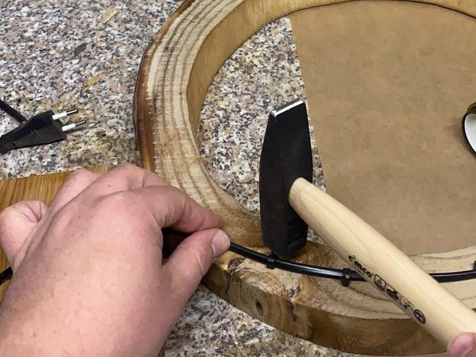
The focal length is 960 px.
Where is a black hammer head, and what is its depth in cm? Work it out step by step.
Pixel: (282, 176)
Opposite edges: (280, 256), (289, 104)
Apparent size = √((289 - 280)² + (256 - 104)²) = 152 px
Physical size ≈ 9.7 cm
Distance from the camera = focal length · physical size / apparent size = 960 · 9.7 / 152 = 61.3 cm
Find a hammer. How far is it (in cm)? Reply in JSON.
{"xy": [353, 234], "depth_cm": 57.4}
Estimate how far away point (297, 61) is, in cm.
86.8
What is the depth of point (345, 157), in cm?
78.4
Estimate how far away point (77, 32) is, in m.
0.888
